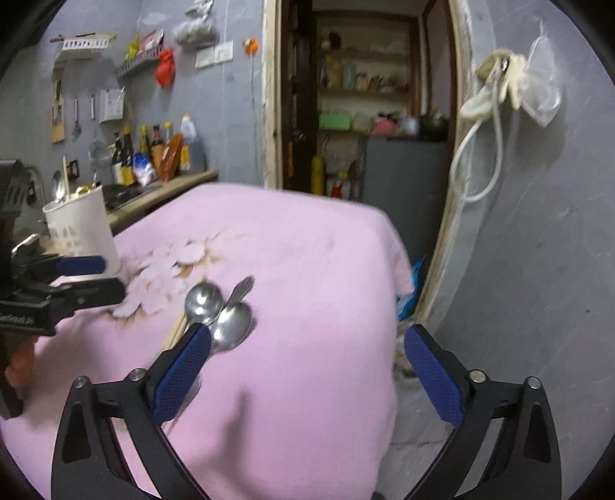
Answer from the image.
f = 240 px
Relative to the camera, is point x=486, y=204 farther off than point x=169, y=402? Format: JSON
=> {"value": true}
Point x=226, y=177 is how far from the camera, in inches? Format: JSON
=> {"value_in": 35.2}
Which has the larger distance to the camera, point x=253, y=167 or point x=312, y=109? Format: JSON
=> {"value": "point x=312, y=109"}
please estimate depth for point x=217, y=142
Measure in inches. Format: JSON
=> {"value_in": 32.3}
